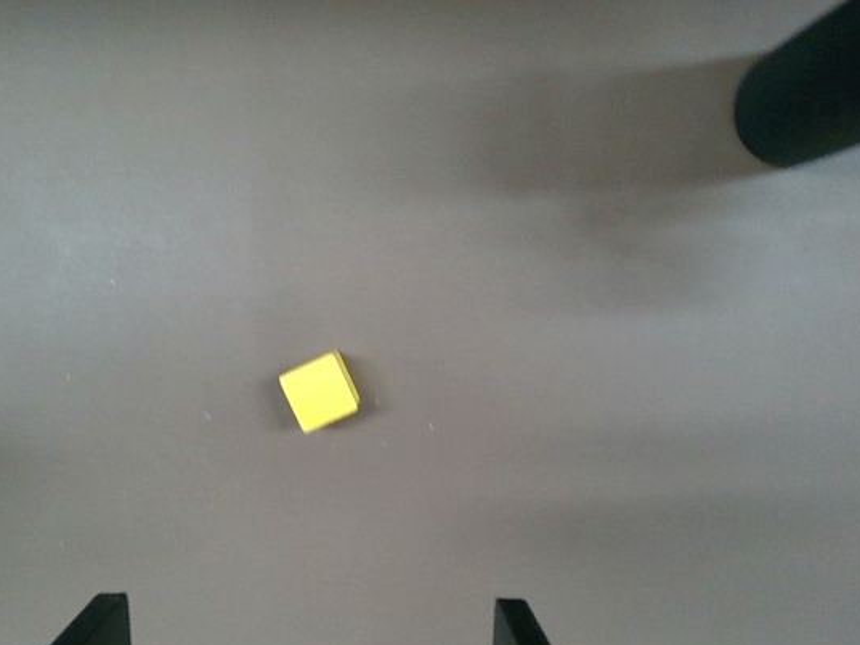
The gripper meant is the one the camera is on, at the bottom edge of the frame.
How far apart are the jaw tips and the block?
approx. 13.7 inches
